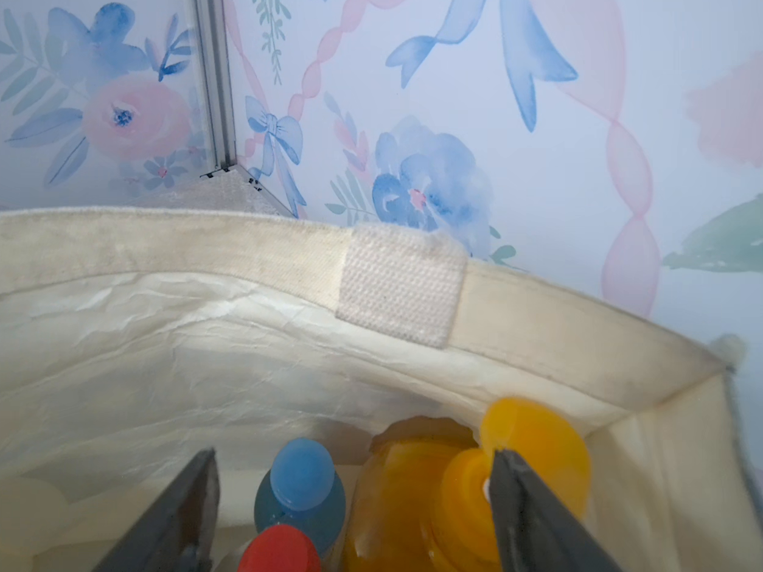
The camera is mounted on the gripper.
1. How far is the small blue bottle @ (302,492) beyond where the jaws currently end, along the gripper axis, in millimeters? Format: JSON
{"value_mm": 65}
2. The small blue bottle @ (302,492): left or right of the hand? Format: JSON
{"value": "left"}
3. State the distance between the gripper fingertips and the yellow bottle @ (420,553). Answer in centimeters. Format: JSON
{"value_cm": 10.4}
